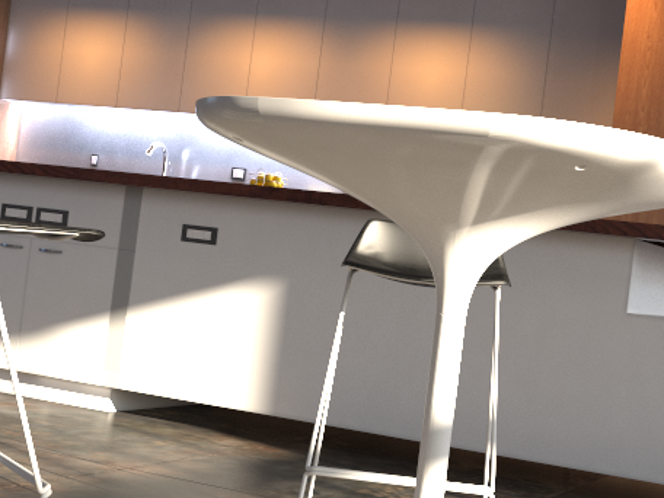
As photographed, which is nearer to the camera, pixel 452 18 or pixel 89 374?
pixel 89 374

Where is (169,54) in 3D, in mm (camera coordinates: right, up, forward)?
(-1037, 1250, 8431)

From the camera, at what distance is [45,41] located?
29.2ft

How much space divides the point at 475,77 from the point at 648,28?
1.28m

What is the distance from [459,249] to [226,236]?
9.67 ft

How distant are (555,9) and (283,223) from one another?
9.94 feet

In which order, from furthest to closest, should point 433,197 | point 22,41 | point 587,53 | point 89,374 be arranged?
1. point 22,41
2. point 587,53
3. point 89,374
4. point 433,197

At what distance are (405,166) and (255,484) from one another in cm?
227

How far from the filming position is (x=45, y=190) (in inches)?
214

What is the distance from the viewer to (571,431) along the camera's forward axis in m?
4.36

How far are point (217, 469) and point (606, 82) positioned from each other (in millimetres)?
3826

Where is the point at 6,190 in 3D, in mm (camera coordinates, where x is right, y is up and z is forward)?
(-1352, 246, 5527)

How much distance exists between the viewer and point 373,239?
10.1ft

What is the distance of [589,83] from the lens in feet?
23.4

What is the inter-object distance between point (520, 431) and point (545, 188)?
264cm

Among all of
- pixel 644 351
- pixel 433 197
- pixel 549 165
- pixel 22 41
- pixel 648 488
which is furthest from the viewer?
pixel 22 41

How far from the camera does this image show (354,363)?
475 cm

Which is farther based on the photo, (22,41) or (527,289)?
(22,41)

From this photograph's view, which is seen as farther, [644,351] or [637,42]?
[637,42]

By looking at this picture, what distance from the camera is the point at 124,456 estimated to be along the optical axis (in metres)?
4.27

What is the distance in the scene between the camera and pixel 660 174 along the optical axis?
189 cm

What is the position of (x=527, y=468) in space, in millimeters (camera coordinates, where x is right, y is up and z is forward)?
(767, -858, 4994)

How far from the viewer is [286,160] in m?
2.12
